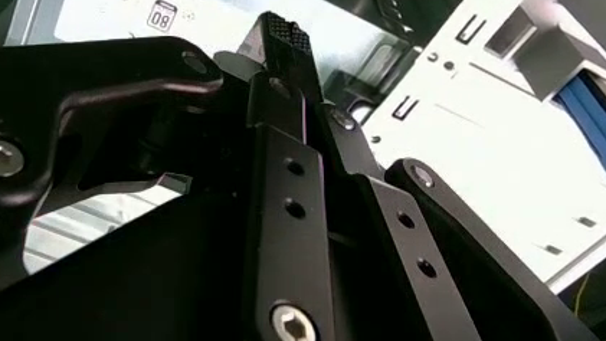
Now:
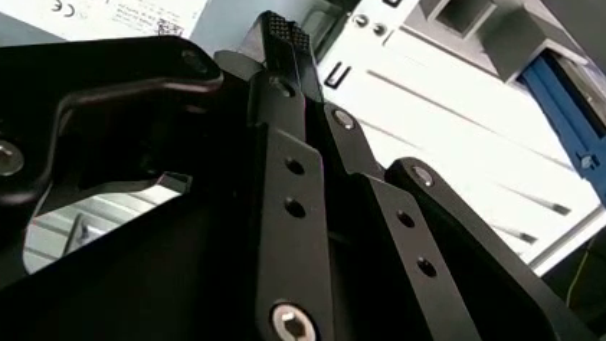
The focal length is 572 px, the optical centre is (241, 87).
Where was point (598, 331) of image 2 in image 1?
[602, 334]
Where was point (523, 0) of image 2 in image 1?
[558, 21]
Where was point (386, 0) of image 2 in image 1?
[458, 38]
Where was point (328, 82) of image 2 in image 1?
[396, 114]
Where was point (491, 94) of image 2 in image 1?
[522, 110]
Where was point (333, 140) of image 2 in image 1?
on the gripper
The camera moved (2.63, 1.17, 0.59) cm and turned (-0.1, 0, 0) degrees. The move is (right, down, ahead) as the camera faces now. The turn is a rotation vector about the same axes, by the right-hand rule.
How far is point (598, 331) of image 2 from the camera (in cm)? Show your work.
Same point in image 1: (602, 334)
Lens distortion: small
Without the rotation = (602, 334) rotated by (0.1, 0, 0) degrees = (602, 333)
Parallax in x = 602 − 598 = 4 px, too small to triangulate
Depth by eye ≈ 180.0 cm
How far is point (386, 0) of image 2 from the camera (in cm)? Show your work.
Same point in image 1: (458, 38)
Lens distortion: small
Without the rotation = (458, 38) rotated by (0.1, 0, 0) degrees = (458, 37)
Parallax in x = 458 − 386 = 72 px
Pixels from centre = 458 − 241 = 217 px
Depth = (focal length × move right − pixels from centre × move ahead) / parallax = (572 × 2.63 − 217 × 0.59) / 72 = (1504.36 − 128.03) / 72 = 1376.33 / 72 = 19.1 cm
